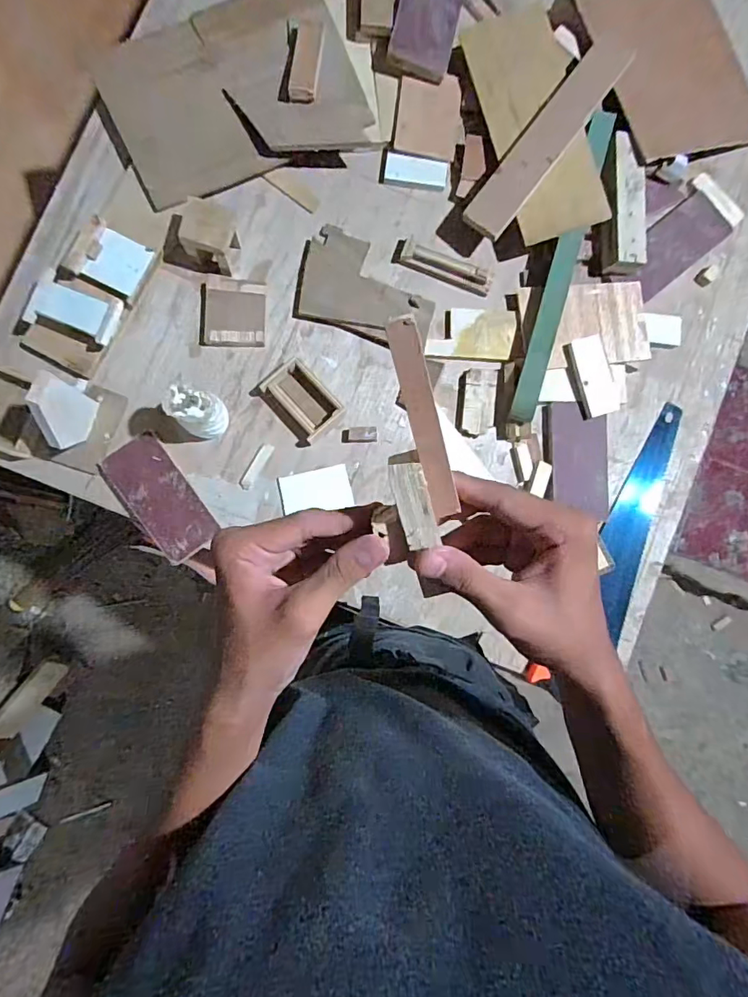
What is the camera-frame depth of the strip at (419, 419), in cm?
24.6
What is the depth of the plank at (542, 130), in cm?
73.7
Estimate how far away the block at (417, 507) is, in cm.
25.7
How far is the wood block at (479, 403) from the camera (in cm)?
77.3
